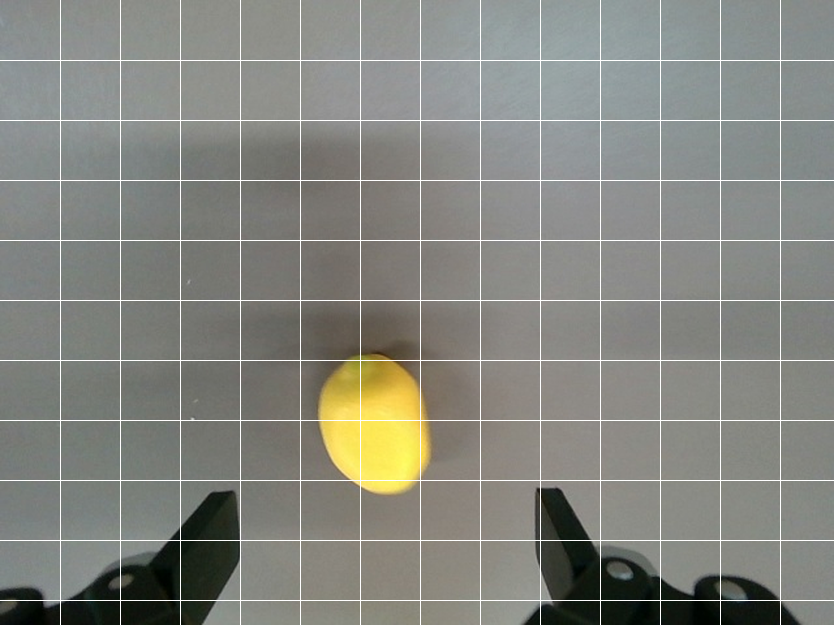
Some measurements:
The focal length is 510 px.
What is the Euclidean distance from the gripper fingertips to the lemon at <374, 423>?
approx 11.3 centimeters
